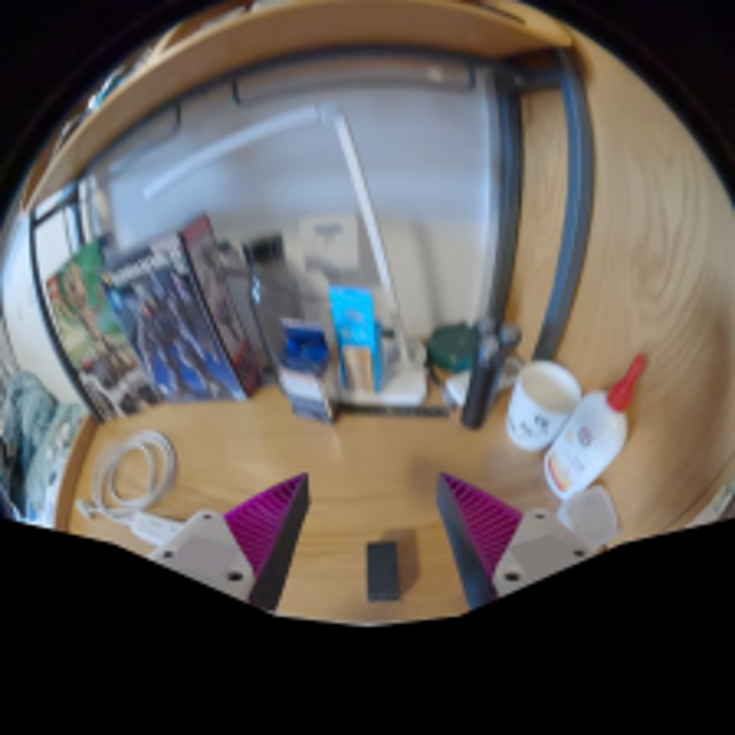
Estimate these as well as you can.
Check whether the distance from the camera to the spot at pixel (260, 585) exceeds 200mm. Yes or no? No.
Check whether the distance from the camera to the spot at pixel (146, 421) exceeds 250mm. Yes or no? Yes.
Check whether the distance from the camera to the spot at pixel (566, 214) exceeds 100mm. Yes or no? Yes.
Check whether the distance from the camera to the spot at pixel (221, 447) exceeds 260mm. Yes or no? Yes.
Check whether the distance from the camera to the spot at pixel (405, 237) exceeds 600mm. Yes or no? No.
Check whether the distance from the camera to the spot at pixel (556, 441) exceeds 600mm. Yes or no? No.
